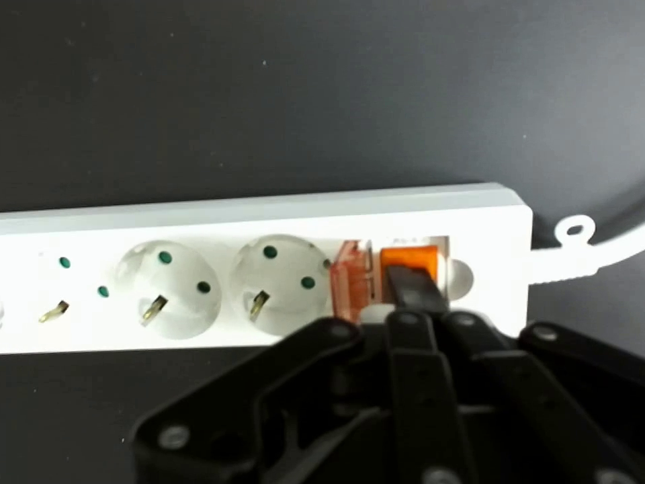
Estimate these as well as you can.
the depth at pixel (483, 448)? Answer in centimetres. Number only.
8.6
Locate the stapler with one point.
Not visible
Where in the image do you see the orange switch, and how far from the camera (in centimetres)?
(409, 256), 16.8 centimeters
So how far away from us is pixel (437, 258) in this picture? Answer in centimetres. Number only.
16.8
